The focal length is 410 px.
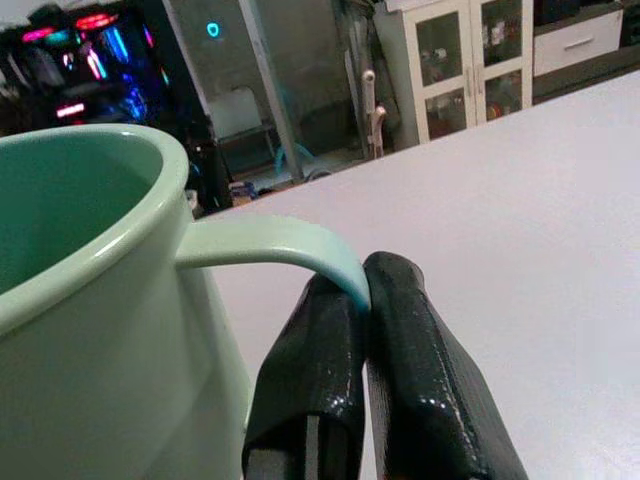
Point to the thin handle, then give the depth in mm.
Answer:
(269, 249), 77 mm

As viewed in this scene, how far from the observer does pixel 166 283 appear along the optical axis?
80 mm

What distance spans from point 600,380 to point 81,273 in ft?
1.037

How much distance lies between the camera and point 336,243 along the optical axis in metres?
0.081

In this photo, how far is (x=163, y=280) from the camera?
79mm

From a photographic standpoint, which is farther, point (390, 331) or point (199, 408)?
point (199, 408)

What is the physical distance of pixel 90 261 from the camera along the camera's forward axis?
0.209ft

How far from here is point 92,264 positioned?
2.51 inches

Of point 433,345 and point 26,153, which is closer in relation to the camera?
point 433,345

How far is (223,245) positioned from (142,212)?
16 millimetres

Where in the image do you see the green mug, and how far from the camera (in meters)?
(90, 299), 0.065 meters

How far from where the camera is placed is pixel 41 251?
0.129 m

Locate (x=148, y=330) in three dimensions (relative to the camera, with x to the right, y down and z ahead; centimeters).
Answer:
(-3.3, 1.7, 7.8)

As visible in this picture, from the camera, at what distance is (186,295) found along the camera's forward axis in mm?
88

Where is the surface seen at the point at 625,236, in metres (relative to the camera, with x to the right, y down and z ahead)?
(0.288, -0.003, 0.384)

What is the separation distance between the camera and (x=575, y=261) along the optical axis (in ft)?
1.222

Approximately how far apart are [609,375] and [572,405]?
0.121 ft

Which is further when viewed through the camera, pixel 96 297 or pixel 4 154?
pixel 4 154

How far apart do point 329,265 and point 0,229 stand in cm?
11.1
